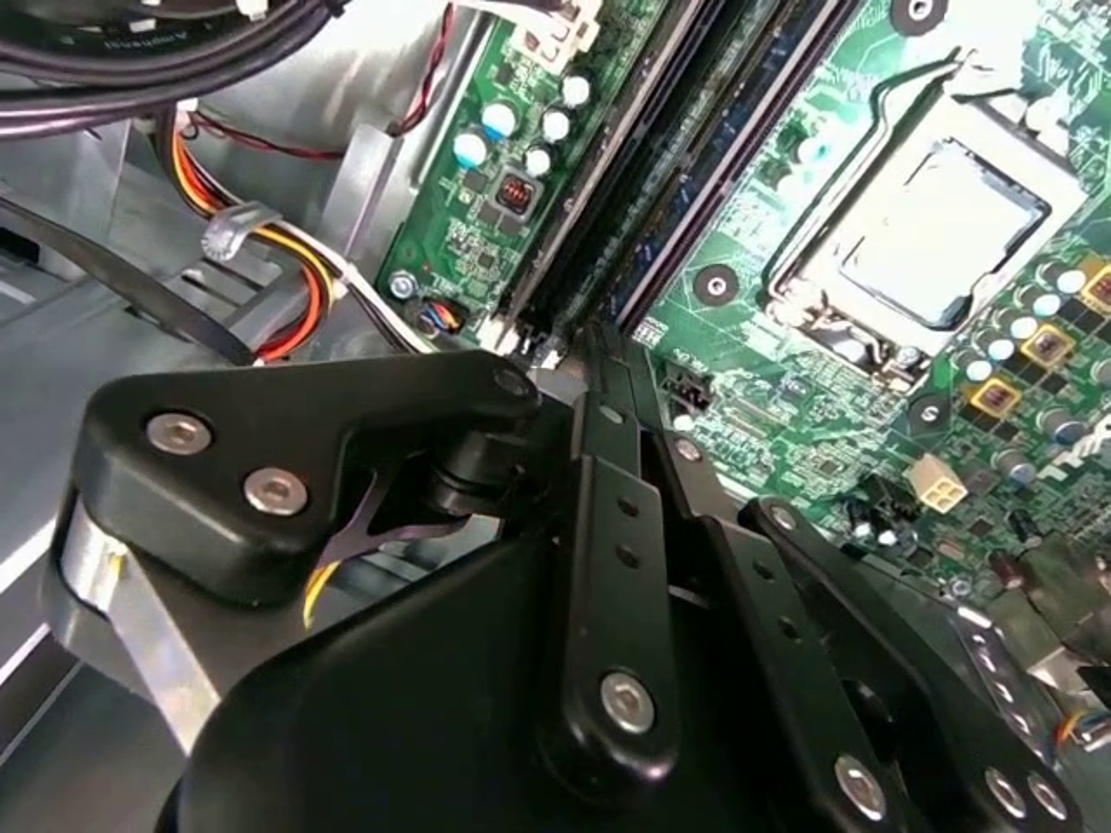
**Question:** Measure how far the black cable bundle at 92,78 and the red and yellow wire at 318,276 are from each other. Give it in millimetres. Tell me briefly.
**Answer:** The distance is about 66 mm.

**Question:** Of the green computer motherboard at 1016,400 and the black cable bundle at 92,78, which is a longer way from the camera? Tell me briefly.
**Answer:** Looks like the green computer motherboard.

